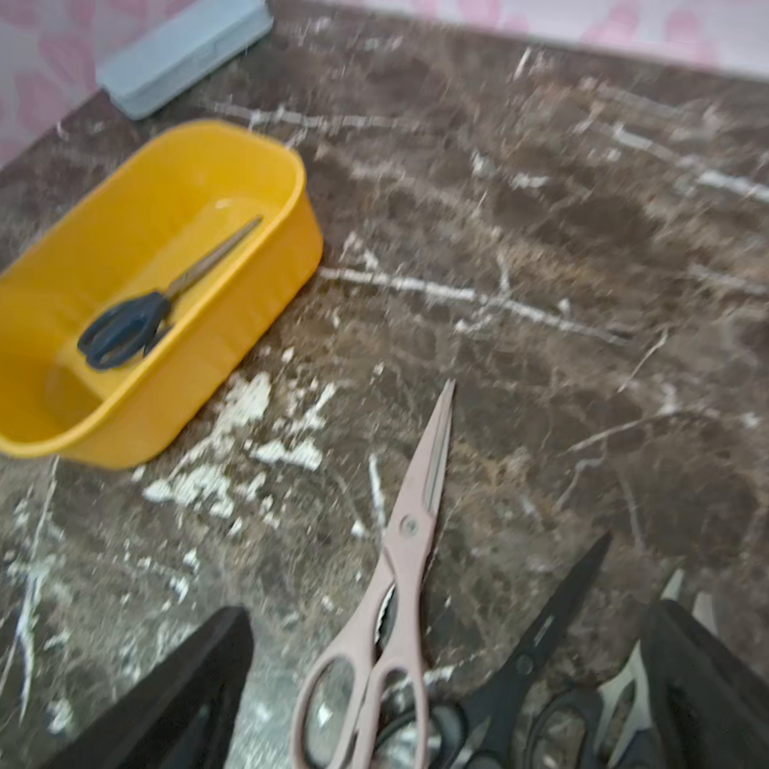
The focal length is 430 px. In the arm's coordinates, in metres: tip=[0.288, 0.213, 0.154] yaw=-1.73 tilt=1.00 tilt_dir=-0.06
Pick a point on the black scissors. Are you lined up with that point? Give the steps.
Black scissors: at (489, 709)
Going straight down, the gripper lands at: (484, 644)
Error right in the picture ≈ 0.001 m
Error up in the picture ≈ -0.024 m
Picture right, in the arm's axes = (cos(yaw), sin(yaw)) = (cos(-1.73), sin(-1.73)) = (-0.159, -0.987)
Picture up, in the arm's axes = (-sin(yaw), cos(yaw)) = (0.987, -0.159)
Move = error right · picture right + error up · picture up = 0.001 · (-0.159, -0.987) + (-0.024) · (0.987, -0.159) = (-0.024, 0.003) m
Goal = tip + move = (0.288, 0.213) + (-0.024, 0.003) = (0.264, 0.216) m
Distance to move = √((-0.024)² + 0.003²) = 0.024 m
Lined up (within 0.02 m)? 0.024 ≥ 0.02, so no
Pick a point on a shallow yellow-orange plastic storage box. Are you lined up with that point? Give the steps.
Shallow yellow-orange plastic storage box: at (211, 174)
Going straight down, the gripper lands at: (484, 644)
Error right in the picture ≈ -0.220 m
Error up in the picture ≈ 0.329 m
Picture right, in the arm's axes = (cos(yaw), sin(yaw)) = (cos(-1.73), sin(-1.73)) = (-0.159, -0.987)
Picture up, in the arm's axes = (-sin(yaw), cos(yaw)) = (0.987, -0.159)
Move = error right · picture right + error up · picture up = -0.220 · (-0.159, -0.987) + 0.329 · (0.987, -0.159) = (0.360, 0.165) m
Goal = tip + move = (0.288, 0.213) + (0.360, 0.165) = (0.648, 0.378) m
Distance to move = √(0.360² + 0.165²) = 0.396 m
Lined up (within 0.02 m)? 0.396 ≥ 0.02, so no
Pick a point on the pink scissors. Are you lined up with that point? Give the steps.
Pink scissors: at (413, 521)
Going straight down, the gripper lands at: (484, 644)
Error right in the picture ≈ -0.037 m
Error up in the picture ≈ 0.055 m
Picture right, in the arm's axes = (cos(yaw), sin(yaw)) = (cos(-1.73), sin(-1.73)) = (-0.159, -0.987)
Picture up, in the arm's axes = (-sin(yaw), cos(yaw)) = (0.987, -0.159)
Move = error right · picture right + error up · picture up = -0.037 · (-0.159, -0.987) + 0.055 · (0.987, -0.159) = (0.060, 0.028) m
Goal = tip + move = (0.288, 0.213) + (0.060, 0.028) = (0.348, 0.241) m
Distance to move = √(0.060² + 0.028²) = 0.066 m
Lined up (within 0.02 m)? 0.066 ≥ 0.02, so no
